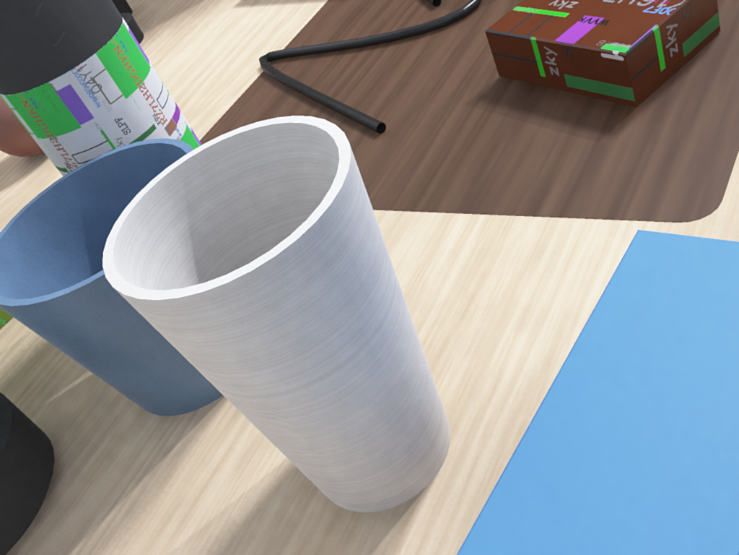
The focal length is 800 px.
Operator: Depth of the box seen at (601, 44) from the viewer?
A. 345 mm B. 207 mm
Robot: A
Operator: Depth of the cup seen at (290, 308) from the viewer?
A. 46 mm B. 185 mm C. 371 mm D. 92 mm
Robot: B
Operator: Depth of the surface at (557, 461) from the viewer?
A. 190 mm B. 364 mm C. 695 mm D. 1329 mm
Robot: A
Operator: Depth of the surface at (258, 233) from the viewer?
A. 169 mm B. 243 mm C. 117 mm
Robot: B
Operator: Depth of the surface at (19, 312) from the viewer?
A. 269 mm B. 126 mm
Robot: A
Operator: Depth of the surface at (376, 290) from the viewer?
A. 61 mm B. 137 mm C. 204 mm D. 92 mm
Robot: C
